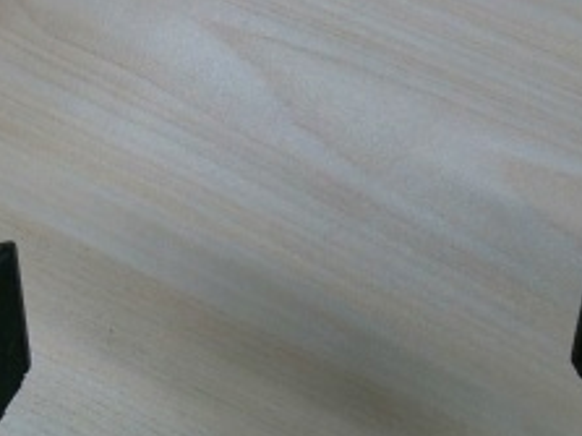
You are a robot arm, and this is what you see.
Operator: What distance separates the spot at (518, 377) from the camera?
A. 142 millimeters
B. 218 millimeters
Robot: A.
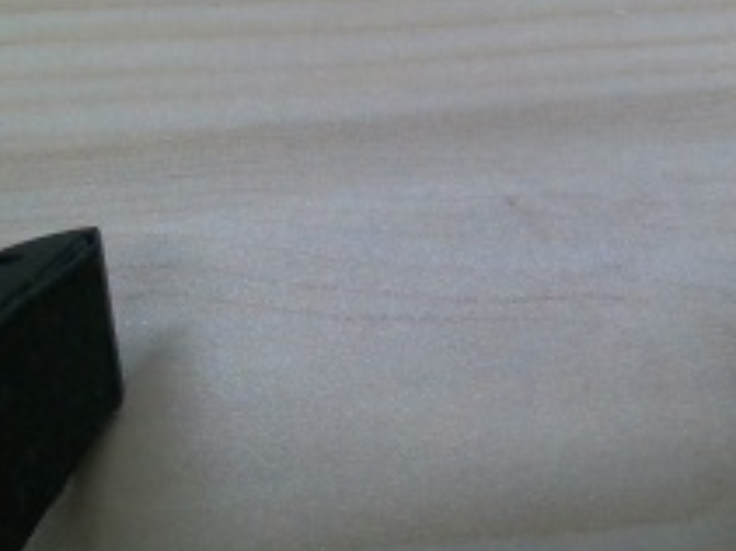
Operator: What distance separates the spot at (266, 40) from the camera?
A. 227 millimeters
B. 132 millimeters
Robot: B.
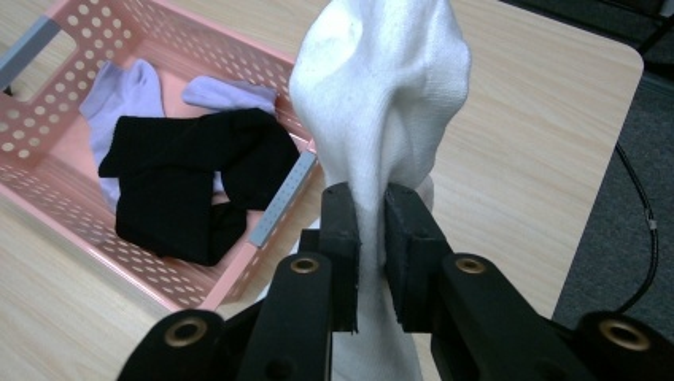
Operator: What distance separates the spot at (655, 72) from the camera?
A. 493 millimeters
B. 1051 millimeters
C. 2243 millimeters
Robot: B.
